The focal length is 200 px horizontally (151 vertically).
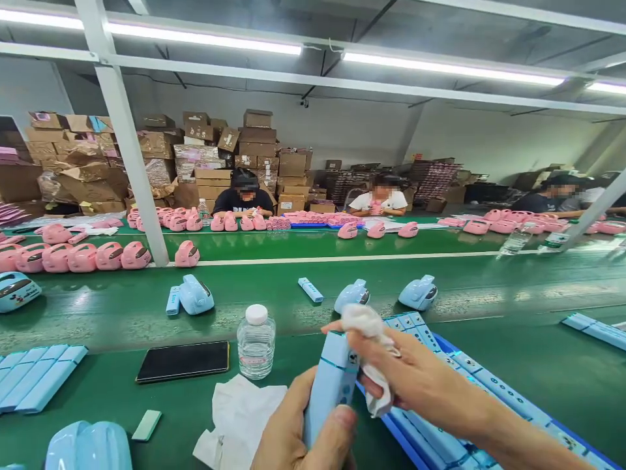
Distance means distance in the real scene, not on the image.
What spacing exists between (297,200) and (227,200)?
2.248 metres

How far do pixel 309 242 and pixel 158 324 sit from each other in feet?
3.651

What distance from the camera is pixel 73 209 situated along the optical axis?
2510mm

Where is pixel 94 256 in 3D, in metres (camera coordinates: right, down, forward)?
(-0.777, 0.099, 0.570)

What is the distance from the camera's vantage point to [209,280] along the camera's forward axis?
0.709 metres

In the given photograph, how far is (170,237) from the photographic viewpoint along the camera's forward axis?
112.1 cm

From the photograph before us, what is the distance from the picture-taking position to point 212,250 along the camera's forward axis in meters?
1.284

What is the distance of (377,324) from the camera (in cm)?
20.7

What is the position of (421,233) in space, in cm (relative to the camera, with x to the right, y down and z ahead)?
(72.3, -0.8, 160.2)

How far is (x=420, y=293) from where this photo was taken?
0.652 meters

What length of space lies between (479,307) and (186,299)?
898 mm

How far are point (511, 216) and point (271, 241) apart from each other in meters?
2.246

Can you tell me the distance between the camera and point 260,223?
3.962 feet

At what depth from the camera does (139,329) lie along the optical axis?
418 mm

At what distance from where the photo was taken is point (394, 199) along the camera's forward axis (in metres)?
2.002

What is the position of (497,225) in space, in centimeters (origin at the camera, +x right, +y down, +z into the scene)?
(135.7, -8.9, 189.2)

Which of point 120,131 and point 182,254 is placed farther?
point 182,254

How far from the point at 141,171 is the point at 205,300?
52.7 cm

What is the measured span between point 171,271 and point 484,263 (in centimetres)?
167.2
